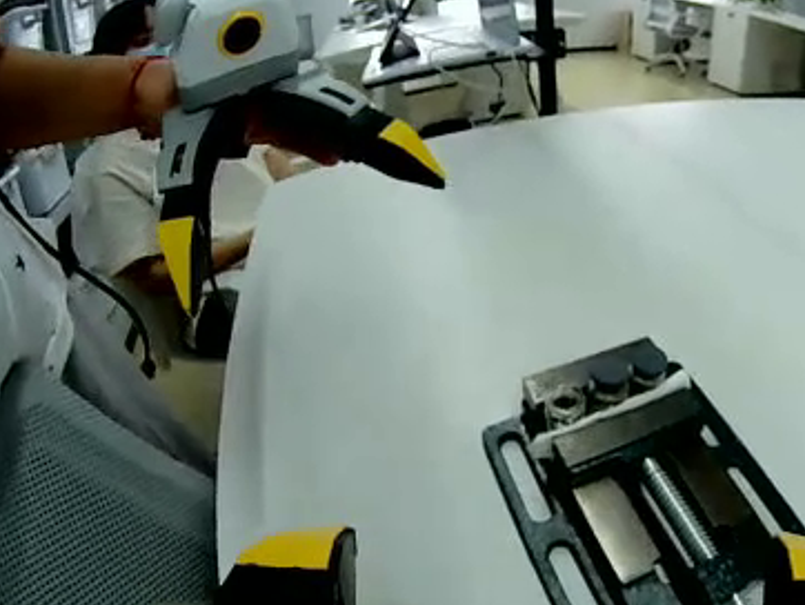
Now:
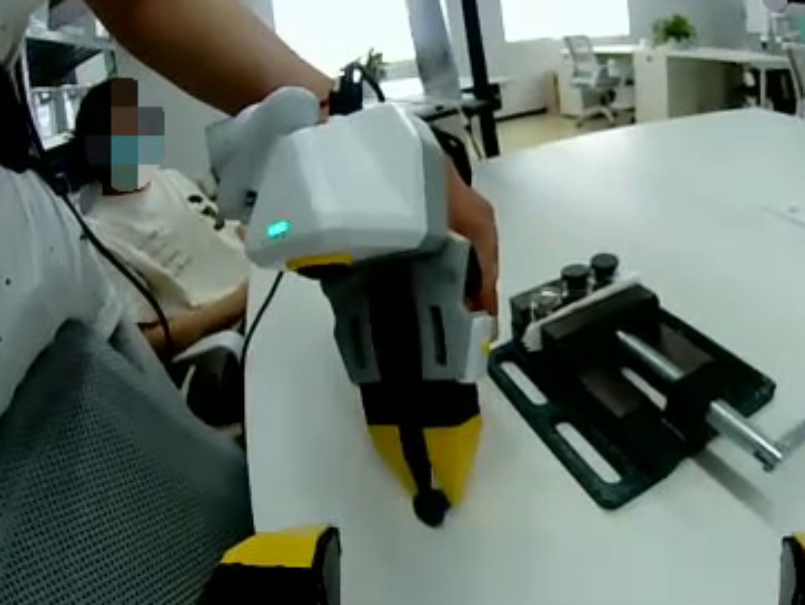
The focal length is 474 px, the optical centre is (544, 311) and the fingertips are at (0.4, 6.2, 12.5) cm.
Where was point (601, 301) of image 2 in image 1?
[634, 410]
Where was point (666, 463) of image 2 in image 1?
out of view
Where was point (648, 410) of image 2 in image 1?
[657, 573]
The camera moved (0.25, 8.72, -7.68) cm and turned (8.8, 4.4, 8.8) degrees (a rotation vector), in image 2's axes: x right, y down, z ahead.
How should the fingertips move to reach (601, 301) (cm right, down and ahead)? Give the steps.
In image 1: (634, 410)
Lens distortion: small
Corrected for the turn = (634, 410) rotated by (-8.8, -4.4, -8.8) degrees = (620, 474)
Parallax in y = 474 - 301 = 173 px
Pixels from centre = 474 - 311 = 163 px
Depth = (focal length * move down - pixels from centre * move ahead) / parallax = (474 * 8.72 - 163 * (-7.68)) / 173 = (4133.28 - (-1251.84)) / 173 = 5385.12 / 173 = 31.1 cm
Right of the camera = (x - centre x) * depth / focal length = (601 - 544) * 31.1 / 474 = 3.7 cm
Down from the camera = (y - centre y) * depth / focal length = (301 - 311) * 31.1 / 474 = -0.7 cm
From the fingertips = (right, down, depth) - fingertips = (3.7, -0.7, 31.1) - (0.4, 6.2, 12.5) = (3.3, -6.9, 18.6) cm
Between the fingers? no
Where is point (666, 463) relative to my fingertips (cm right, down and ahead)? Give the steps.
In image 1: out of view, so can't triangulate
Estimated depth: about 23.2 cm
Right of the camera: about 6.3 cm
Down from the camera: about 7.9 cm
From the fingertips = (right, down, depth) - fingertips = (6.3, 7.9, 23.2) - (0.4, 6.2, 12.5) = (5.9, 1.7, 10.7) cm
Between the fingers? no
